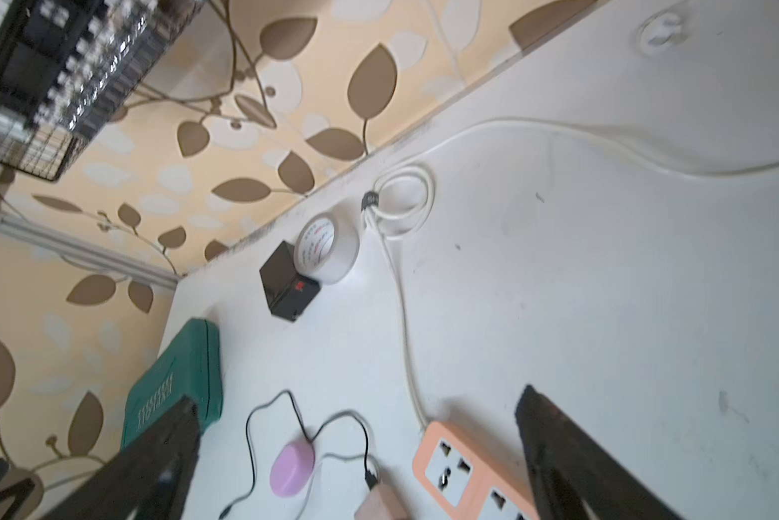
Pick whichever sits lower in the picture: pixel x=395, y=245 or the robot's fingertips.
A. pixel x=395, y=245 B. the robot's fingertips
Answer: B
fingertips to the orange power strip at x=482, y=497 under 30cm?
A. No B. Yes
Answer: B
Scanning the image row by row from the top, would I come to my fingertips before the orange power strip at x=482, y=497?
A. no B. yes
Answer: B
